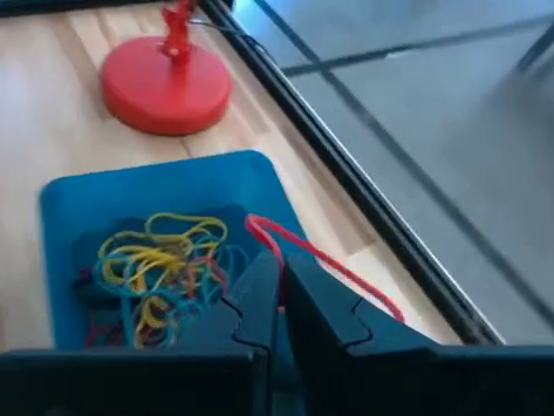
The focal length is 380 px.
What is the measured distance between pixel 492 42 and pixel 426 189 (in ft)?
5.476

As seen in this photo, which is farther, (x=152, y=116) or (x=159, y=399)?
(x=152, y=116)

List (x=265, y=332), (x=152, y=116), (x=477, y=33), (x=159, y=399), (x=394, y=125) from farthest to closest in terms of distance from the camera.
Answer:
(x=477, y=33) > (x=394, y=125) > (x=152, y=116) > (x=265, y=332) > (x=159, y=399)

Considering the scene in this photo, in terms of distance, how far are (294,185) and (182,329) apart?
20.2 cm

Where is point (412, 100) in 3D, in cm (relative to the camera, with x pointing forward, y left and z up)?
(212.2, -73.1, 58.4)

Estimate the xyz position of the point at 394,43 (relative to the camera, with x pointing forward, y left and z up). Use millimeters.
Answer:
(2416, -722, 1018)

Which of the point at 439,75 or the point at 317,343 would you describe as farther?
the point at 439,75

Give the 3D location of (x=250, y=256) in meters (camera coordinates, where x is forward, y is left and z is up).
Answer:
(0.352, 0.025, -0.044)

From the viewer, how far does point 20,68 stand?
405 mm

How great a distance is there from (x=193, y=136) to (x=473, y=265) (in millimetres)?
1492

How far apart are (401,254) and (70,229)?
311 millimetres

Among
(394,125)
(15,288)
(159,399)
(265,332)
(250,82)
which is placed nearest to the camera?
(159,399)

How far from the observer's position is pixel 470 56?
2562mm

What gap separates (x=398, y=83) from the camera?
2176 millimetres

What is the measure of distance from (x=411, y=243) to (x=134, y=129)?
1.026 ft

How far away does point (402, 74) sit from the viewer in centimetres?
224.1

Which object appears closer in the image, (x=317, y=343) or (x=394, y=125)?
(x=317, y=343)

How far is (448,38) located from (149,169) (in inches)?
112.96

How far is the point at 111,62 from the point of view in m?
0.407

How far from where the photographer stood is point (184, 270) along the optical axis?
307mm

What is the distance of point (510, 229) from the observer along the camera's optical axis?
1759mm

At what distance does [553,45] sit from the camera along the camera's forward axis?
9.436 ft

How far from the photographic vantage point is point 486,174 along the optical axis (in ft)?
6.343
